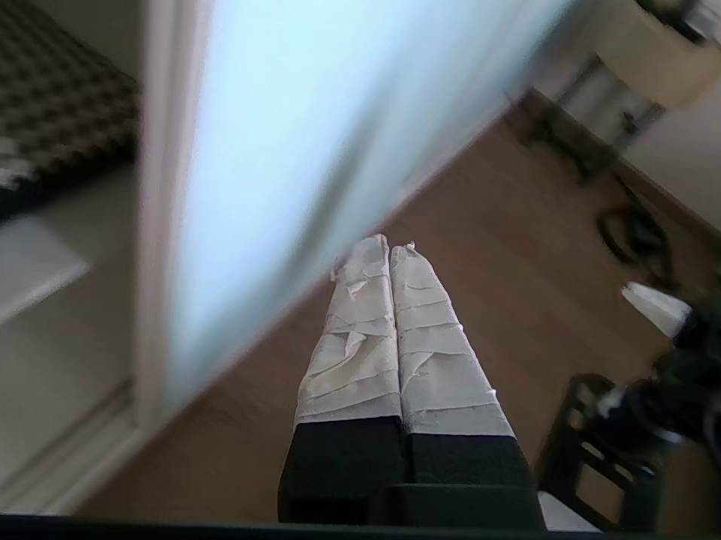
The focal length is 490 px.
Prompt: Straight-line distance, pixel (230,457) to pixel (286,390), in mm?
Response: 194 millimeters.

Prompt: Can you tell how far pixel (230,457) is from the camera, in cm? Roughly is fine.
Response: 97 centimeters.

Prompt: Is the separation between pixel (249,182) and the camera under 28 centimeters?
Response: No.

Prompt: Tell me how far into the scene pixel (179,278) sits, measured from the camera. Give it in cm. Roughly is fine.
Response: 49 centimeters.

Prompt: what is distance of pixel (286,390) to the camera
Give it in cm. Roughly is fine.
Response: 111 centimeters.

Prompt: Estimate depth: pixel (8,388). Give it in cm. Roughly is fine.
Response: 82 centimeters.

